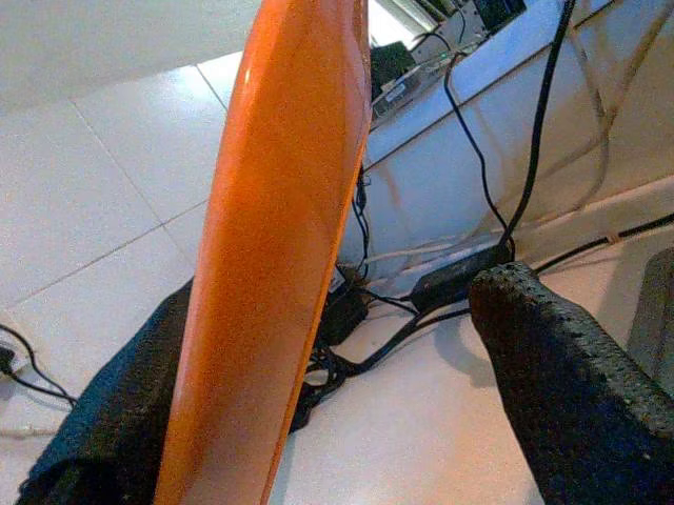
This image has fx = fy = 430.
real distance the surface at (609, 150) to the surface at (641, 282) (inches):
5.4
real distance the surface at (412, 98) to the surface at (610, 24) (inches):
7.5
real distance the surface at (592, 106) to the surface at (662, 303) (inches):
7.4
